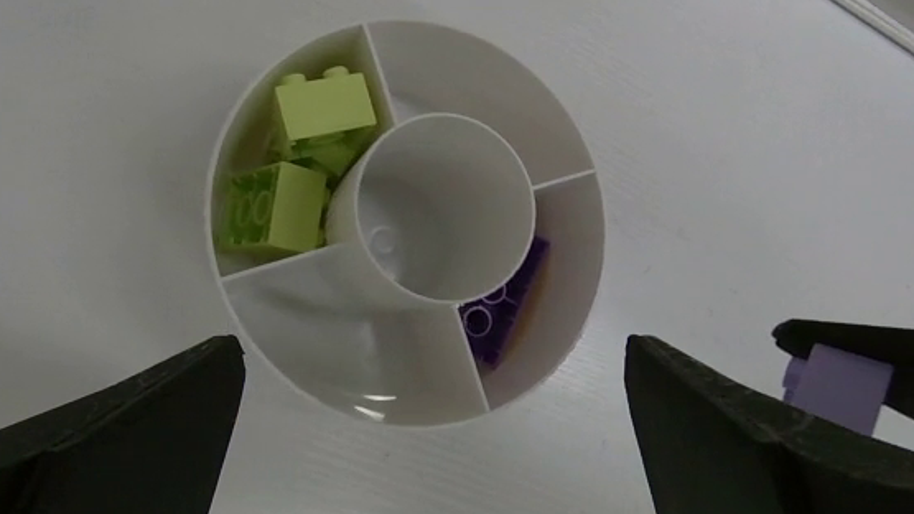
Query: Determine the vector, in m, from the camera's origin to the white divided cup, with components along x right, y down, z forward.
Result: (-0.009, -0.030, 0.288)
